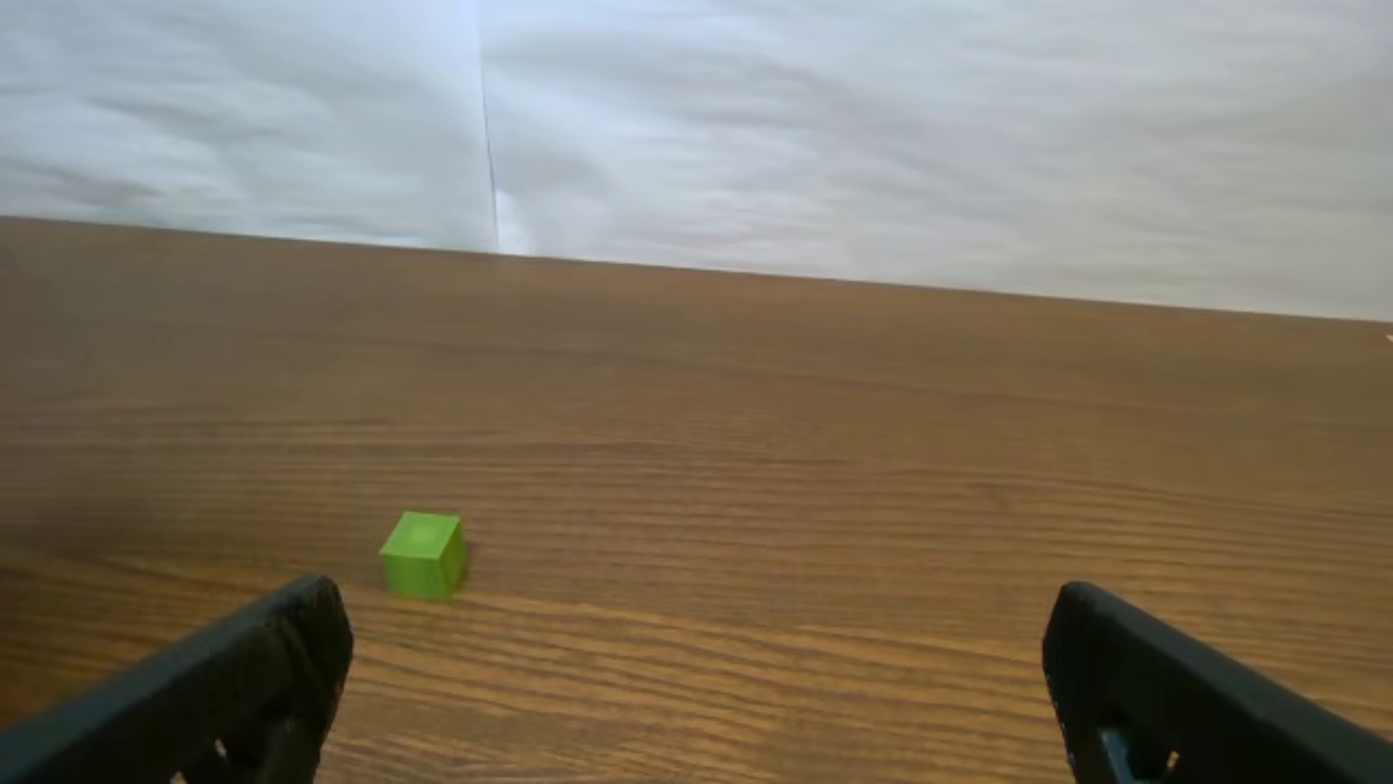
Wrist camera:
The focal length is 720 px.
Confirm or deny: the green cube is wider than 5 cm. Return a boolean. False
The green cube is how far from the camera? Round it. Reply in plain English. Roughly 30 cm.
